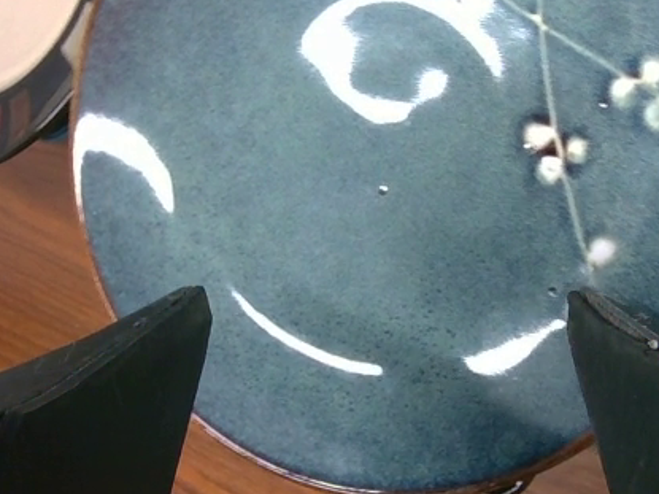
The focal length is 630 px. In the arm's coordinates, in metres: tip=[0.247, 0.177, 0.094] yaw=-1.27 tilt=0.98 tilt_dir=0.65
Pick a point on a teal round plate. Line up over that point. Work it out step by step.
Teal round plate: pixel (415, 88)
Where the gripper would land: (442, 288)
Error right in the image ≈ -0.009 m
Error up in the image ≈ 0.059 m
Image right, in the arm's axes = (cos(yaw), sin(yaw)) = (cos(-1.27), sin(-1.27)) = (0.296, -0.955)
Image up, in the arm's axes = (-sin(yaw), cos(yaw)) = (0.955, 0.296)
Move = error right × image right + error up × image up = -0.009 × (0.296, -0.955) + 0.059 × (0.955, 0.296) = (0.054, 0.026) m
New position = tip + move = (0.247, 0.177) + (0.054, 0.026) = (0.301, 0.203) m
Distance to move = √(0.054² + 0.026²) = 0.060 m
Lined up before the move (within 0.02 m)? 0.060 ≥ 0.02, so no
